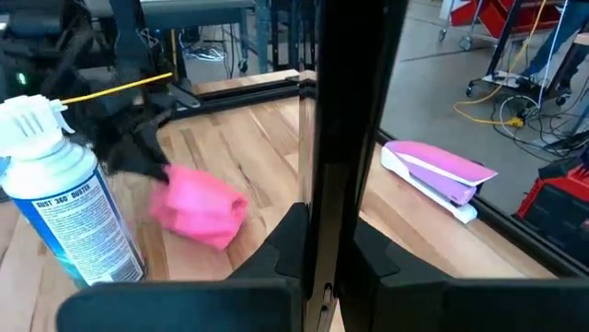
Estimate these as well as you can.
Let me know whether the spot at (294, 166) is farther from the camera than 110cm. No
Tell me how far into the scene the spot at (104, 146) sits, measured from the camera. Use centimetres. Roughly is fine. About 34cm.
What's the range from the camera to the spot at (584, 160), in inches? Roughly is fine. 51in or so.
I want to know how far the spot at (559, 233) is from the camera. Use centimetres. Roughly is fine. Roughly 129cm from the viewpoint.
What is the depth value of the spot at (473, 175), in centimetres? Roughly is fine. The depth is 38cm.
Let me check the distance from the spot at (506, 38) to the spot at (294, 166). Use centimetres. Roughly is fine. About 318cm.
